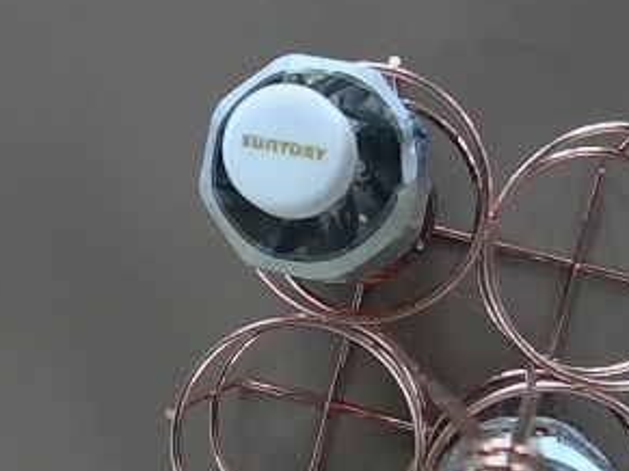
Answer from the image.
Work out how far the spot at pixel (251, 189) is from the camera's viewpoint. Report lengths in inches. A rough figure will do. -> Around 10 inches
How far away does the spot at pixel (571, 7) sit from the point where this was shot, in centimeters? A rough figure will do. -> Around 44 centimeters
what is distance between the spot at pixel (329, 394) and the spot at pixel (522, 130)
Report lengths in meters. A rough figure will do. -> Around 0.14 meters
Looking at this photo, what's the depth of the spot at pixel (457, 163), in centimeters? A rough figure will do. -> Around 44 centimeters
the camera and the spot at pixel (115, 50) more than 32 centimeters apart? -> Yep
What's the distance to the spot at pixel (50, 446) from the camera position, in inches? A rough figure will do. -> Around 18 inches
